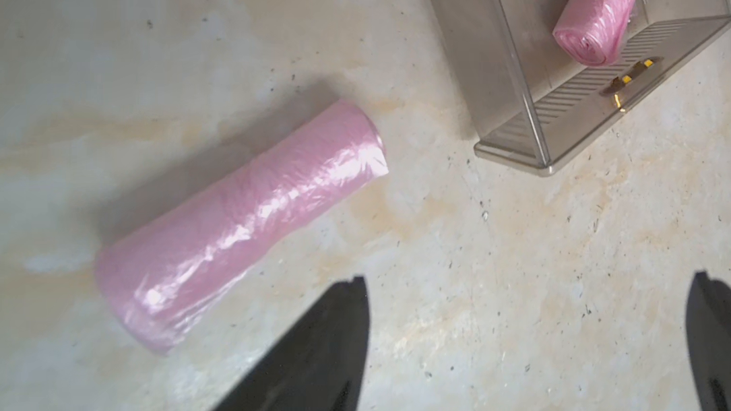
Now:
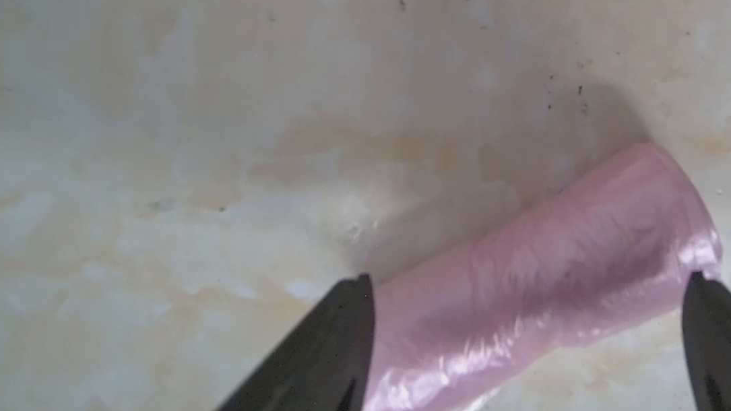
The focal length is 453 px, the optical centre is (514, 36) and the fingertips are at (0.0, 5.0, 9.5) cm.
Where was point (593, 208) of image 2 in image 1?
[306, 137]
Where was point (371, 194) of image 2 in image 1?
[121, 168]
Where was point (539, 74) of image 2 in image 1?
[263, 68]
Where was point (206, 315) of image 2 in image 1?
out of view
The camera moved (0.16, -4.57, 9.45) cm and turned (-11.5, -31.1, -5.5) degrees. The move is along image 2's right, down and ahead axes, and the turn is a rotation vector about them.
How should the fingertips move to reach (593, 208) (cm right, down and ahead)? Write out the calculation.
Match in image 1: (306, 137)
Lens distortion: small
Corrected for the turn = (306, 137) rotated by (11.5, 31.1, 5.5) degrees = (563, 31)
Disparity in y = 31 - 208 = -177 px
Pixels from centre = 31 - 36 = -5 px
Depth = (focal length * move down - pixels from centre * move ahead) / disparity = (453 * (-4.57) - (-5) * 9.45) / (-177) = (-2070.21 - (-47.25)) / (-177) = -2022.96 / (-177) = 11.4 cm
Right of the camera: about 2.0 cm
Down from the camera: about 4.0 cm
From the fingertips = (right, down, depth) - fingertips = (2.0, 4.0, 11.4) - (0.0, 5.0, 9.5) = (2.0, -1.0, 1.9) cm
Between the fingers? no
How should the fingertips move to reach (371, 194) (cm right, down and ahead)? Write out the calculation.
Match in image 1: (121, 168)
Lens distortion: small
Corrected for the turn = (121, 168) rotated by (11.5, 31.1, 5.5) degrees = (436, 35)
Disparity in y = 35 - 194 = -159 px
Pixels from centre = 35 - 36 = -1 px
Depth = (focal length * move down - pixels from centre * move ahead) / disparity = (453 * (-4.57) - (-1) * 9.45) / (-159) = (-2070.21 - (-9.45)) / (-159) = -2060.76 / (-159) = 13.0 cm
Right of the camera: about -4.1 cm
Down from the camera: about 4.2 cm
From the fingertips = (right, down, depth) - fingertips = (-4.1, 4.2, 13.0) - (0.0, 5.0, 9.5) = (-4.1, -0.8, 3.5) cm
Between the fingers? no
